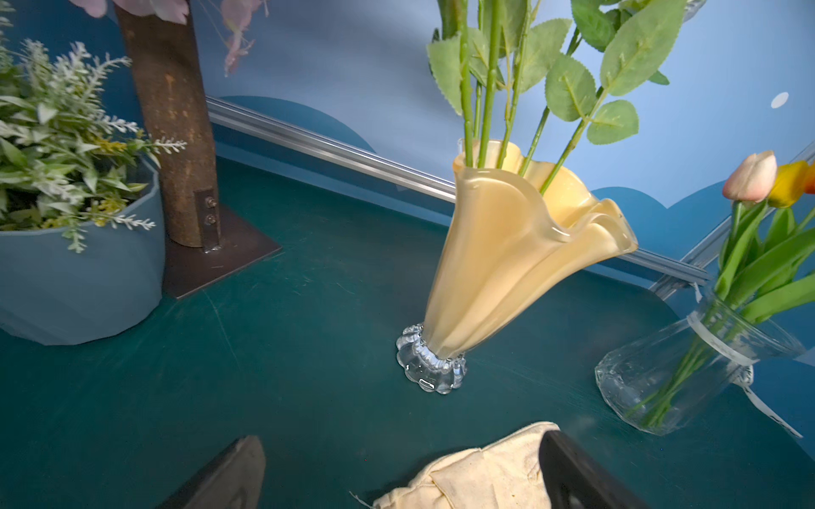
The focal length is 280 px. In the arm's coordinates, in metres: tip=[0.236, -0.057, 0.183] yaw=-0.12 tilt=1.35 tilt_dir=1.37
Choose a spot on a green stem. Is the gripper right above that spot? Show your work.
Green stem: pixel (496, 43)
Spot straight below the gripper: below the image
Offset right in the image ≈ 0.034 m
Offset up in the image ≈ 0.208 m
Image right, in the arm's axes = (cos(yaw), sin(yaw)) = (cos(-0.12), sin(-0.12)) = (0.993, -0.120)
Image up, in the arm's axes = (-sin(yaw), cos(yaw)) = (0.120, 0.993)
Move = offset right · image right + offset up · image up = 0.034 · (0.993, -0.120) + 0.208 · (0.120, 0.993) = (0.059, 0.202) m
Target = tip + move = (0.236, -0.057) + (0.059, 0.202) = (0.295, 0.145) m
Length of the move = √(0.059² + 0.202²) = 0.210 m
Lined up (within 0.02 m)? 0.210 ≥ 0.02, so no
